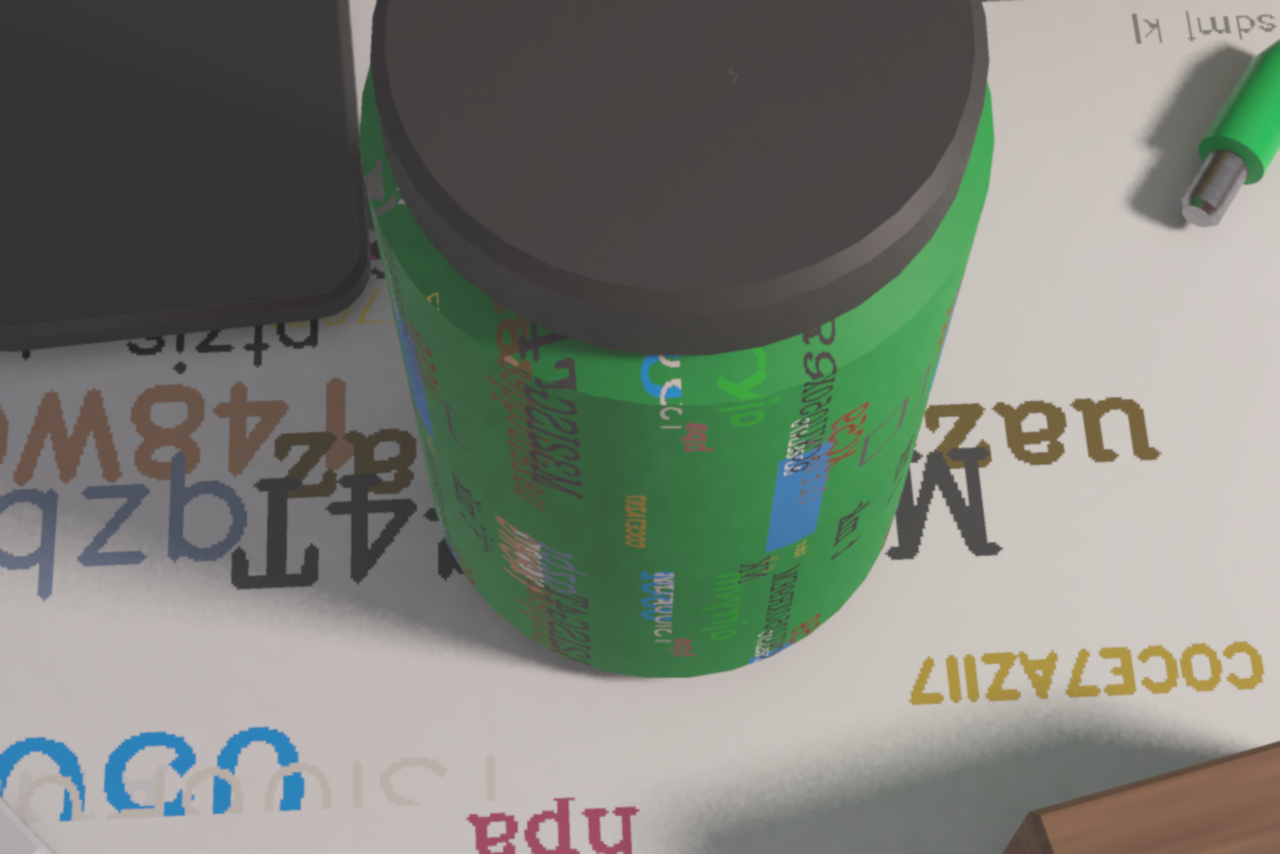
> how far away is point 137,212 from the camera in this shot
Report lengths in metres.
0.405 m.
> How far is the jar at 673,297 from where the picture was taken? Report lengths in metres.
0.257 m from the camera.
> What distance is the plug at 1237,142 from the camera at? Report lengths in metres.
Looks like 0.407 m.
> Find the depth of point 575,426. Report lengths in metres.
Somewhere near 0.284 m.
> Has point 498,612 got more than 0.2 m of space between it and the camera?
yes
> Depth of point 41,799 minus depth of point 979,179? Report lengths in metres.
0.085 m farther.
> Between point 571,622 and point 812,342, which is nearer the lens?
Point 812,342, I think.
